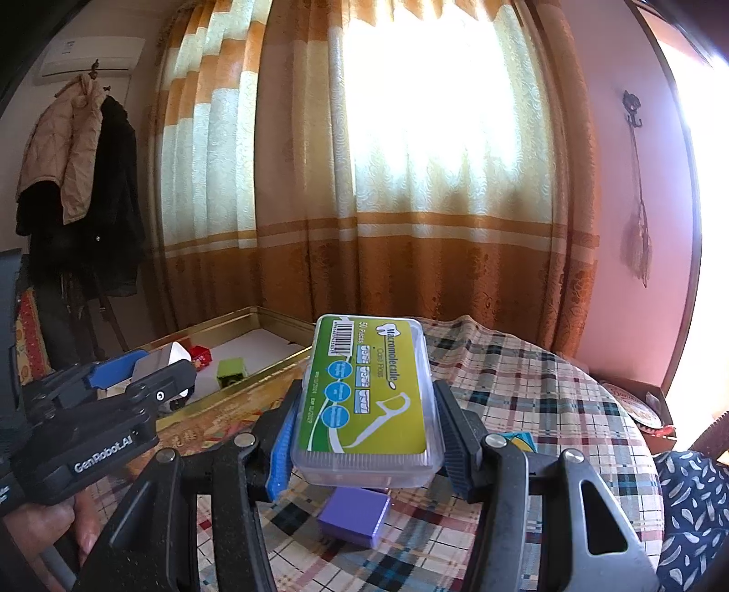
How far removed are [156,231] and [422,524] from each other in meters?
1.704

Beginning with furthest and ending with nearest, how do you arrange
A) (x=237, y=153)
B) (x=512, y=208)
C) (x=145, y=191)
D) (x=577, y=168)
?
1. (x=145, y=191)
2. (x=237, y=153)
3. (x=512, y=208)
4. (x=577, y=168)

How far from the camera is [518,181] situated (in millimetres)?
586

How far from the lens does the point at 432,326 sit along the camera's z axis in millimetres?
463

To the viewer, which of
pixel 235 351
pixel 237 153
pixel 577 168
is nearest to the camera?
pixel 235 351

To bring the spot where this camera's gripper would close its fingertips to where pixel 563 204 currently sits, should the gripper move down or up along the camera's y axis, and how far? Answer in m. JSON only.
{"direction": "up", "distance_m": 0.275}

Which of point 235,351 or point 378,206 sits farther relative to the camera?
point 378,206

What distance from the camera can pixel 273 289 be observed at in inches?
31.90

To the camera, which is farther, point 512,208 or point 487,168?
point 512,208

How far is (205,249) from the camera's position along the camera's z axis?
3.422ft

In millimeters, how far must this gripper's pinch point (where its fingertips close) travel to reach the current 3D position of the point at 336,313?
747

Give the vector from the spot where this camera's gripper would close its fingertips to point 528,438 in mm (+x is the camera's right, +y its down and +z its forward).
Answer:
(126, 63, 50)

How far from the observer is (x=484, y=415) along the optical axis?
255mm

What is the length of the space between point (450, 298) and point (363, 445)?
67.1cm

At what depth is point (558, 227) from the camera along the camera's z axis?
19.37 inches

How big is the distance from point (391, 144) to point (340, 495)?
0.757 meters

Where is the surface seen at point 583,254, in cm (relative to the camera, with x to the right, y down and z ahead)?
(47.4, -12.9, 47.0)

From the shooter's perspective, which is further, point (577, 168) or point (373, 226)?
point (373, 226)

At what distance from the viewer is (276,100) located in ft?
2.093

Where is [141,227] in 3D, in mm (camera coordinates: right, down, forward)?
(-1200, -458, 1074)

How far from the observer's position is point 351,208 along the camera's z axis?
72.5cm

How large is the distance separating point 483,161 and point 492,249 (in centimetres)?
21.7

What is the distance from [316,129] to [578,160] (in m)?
0.718

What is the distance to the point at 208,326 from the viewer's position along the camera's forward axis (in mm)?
381

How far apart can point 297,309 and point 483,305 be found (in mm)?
551

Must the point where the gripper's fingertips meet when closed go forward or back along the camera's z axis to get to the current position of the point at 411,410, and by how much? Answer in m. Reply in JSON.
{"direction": "back", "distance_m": 0.034}

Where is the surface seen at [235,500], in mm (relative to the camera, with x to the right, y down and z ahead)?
(-31, 44, 50)
